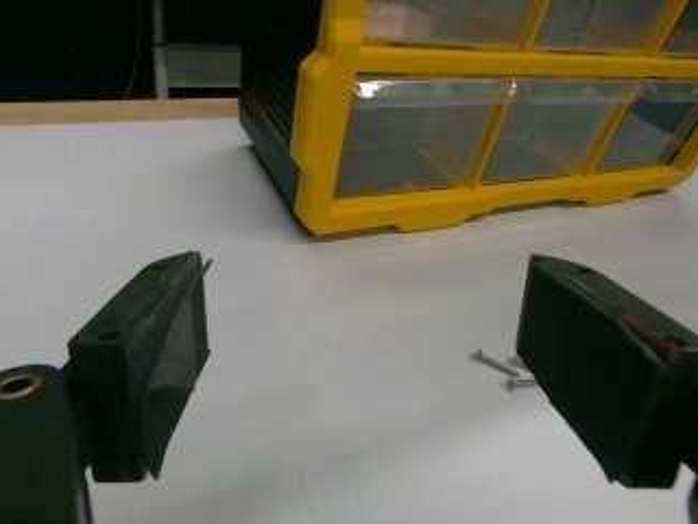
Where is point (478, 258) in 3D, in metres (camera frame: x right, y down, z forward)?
(0.088, -0.002, 0.331)

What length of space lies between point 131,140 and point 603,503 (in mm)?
381

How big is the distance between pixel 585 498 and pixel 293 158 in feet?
0.745

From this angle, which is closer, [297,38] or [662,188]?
[297,38]

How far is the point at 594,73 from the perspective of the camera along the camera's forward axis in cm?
32.8

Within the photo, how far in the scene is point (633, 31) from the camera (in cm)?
33.2

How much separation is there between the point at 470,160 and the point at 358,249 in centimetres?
10.4

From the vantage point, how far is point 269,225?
31.5 cm

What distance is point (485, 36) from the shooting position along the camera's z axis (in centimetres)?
27.8

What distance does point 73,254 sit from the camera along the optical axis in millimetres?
258

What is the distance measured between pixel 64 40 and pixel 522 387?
1544 millimetres

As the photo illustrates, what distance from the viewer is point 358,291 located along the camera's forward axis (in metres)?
0.281

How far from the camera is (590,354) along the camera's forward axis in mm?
83

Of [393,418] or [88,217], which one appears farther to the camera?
[88,217]

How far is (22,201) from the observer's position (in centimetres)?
28.4

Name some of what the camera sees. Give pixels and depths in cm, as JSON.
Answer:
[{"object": "screws", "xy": [502, 367], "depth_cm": 25.4}]

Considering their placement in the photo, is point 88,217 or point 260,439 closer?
point 260,439

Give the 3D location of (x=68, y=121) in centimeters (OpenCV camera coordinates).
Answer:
(-23.8, -12.0, 38.5)
